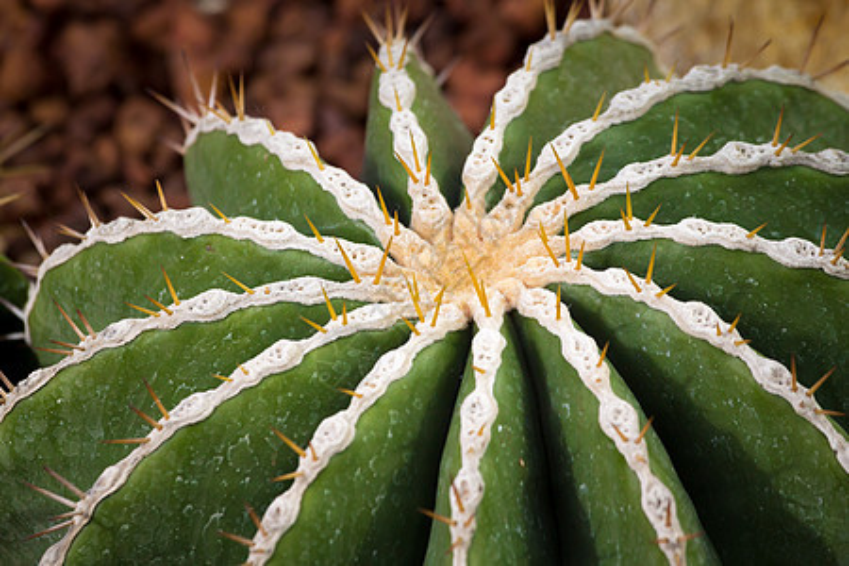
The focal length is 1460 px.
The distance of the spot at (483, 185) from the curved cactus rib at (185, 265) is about 100 mm.
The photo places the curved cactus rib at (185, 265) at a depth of 473 mm.
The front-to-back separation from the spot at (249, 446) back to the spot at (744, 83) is 78 mm.
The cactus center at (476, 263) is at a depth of 458 mm.
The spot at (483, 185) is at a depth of 466 mm.
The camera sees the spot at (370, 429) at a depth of 411 mm.
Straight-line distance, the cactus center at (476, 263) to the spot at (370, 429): 74 mm.
